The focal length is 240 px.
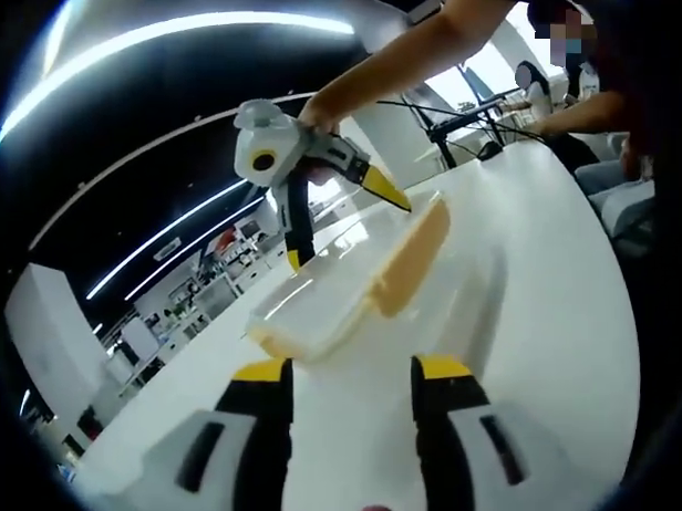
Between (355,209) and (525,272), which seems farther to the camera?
(355,209)

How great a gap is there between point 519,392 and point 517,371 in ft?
0.048

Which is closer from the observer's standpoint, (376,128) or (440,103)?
(440,103)

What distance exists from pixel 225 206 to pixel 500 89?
5856 millimetres

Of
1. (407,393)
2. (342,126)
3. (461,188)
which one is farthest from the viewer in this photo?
(342,126)

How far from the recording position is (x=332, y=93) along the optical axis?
0.242 meters

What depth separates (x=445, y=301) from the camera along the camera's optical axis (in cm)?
19.4

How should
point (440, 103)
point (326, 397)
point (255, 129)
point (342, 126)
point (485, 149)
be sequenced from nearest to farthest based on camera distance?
point (326, 397) → point (255, 129) → point (485, 149) → point (440, 103) → point (342, 126)

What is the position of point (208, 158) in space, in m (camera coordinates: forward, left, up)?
(3.220, 2.228, 1.604)

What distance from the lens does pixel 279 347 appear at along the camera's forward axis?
0.124 meters

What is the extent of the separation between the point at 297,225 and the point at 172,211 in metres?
4.714

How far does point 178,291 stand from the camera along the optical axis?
4629 mm

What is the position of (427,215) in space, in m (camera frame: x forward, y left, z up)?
(0.163, -0.064, 0.030)

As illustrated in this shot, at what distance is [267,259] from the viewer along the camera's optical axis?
2551mm

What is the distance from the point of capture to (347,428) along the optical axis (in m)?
0.132

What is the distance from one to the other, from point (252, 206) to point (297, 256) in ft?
18.371

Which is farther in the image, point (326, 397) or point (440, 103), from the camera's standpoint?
point (440, 103)

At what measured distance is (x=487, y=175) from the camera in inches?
15.95

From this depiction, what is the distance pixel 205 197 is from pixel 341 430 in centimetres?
523.9

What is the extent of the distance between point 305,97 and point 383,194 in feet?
14.518

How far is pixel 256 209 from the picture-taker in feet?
17.515

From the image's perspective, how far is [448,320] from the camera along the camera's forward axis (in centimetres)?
17.1

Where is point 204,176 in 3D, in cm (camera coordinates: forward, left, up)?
(358.7, 252.0, 143.4)
